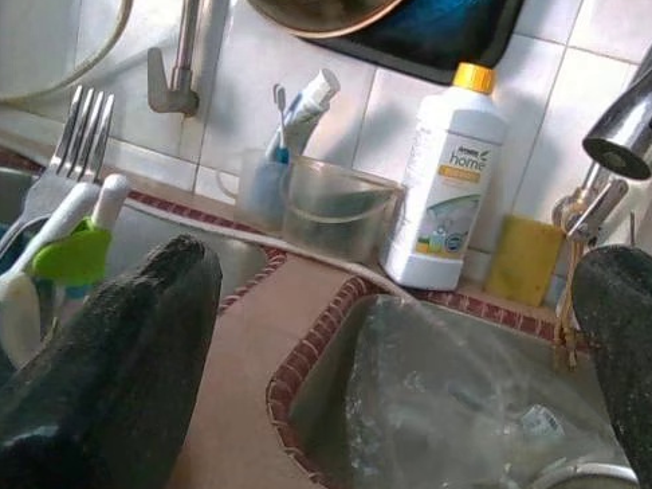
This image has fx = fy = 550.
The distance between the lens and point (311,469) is 27.0 centimetres.
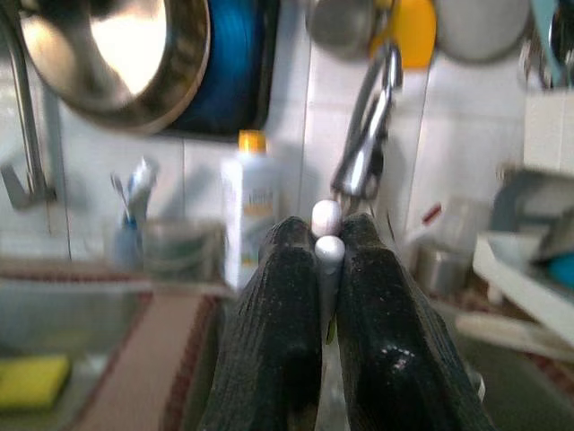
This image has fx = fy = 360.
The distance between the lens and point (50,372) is 51.7 centimetres.
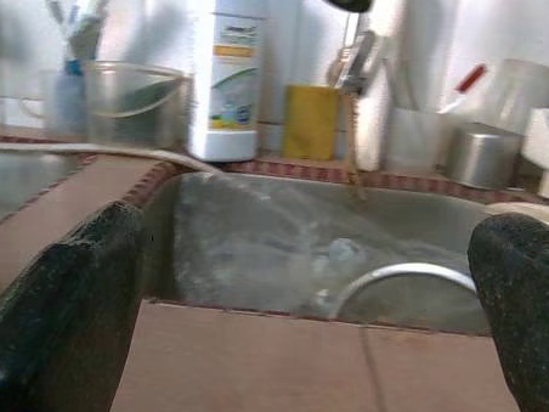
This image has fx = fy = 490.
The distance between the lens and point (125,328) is 8.7 centimetres.
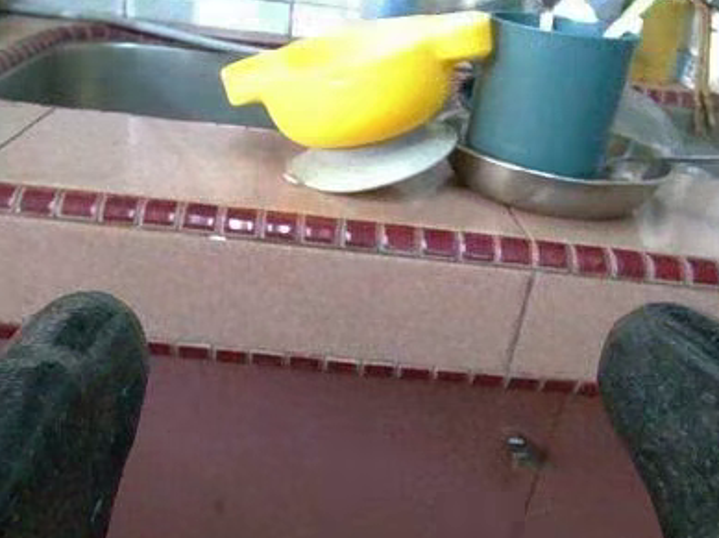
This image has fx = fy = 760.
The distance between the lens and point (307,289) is 36.6 centimetres.
